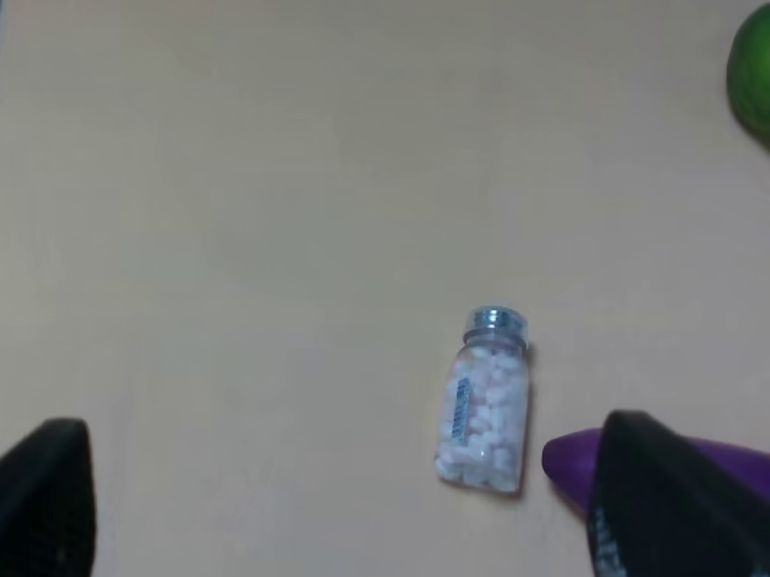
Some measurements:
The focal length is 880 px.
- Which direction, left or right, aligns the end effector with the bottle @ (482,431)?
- right
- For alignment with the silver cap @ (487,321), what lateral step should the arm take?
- right: 3.2in
